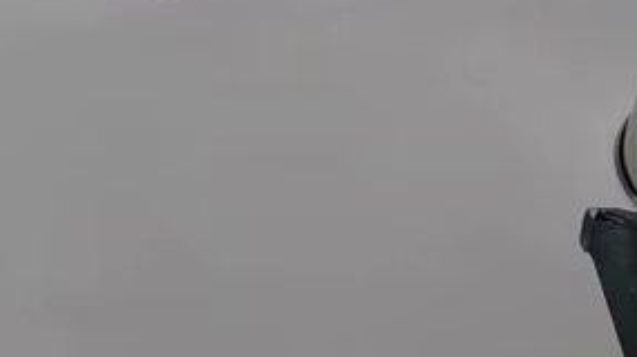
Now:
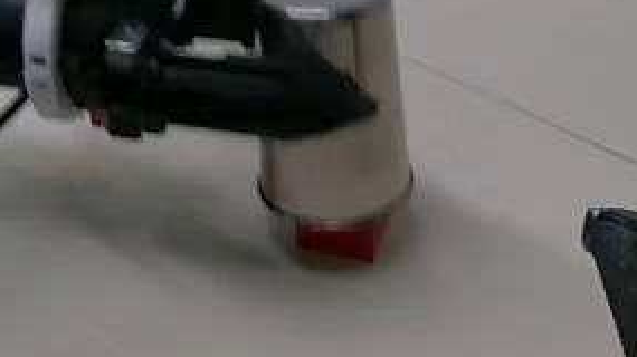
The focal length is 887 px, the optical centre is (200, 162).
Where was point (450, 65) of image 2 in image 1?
out of view
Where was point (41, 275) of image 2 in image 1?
out of view
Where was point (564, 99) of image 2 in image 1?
out of view
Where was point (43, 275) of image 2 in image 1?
out of view
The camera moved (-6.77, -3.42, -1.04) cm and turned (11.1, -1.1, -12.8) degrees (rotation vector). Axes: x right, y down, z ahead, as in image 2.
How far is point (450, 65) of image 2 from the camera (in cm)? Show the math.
Same point in image 1: out of view, so can't triangulate
Depth by eye ≈ 43.1 cm
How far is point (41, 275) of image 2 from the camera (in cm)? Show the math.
Same point in image 1: out of view, so can't triangulate
Depth by eye ≈ 32.6 cm
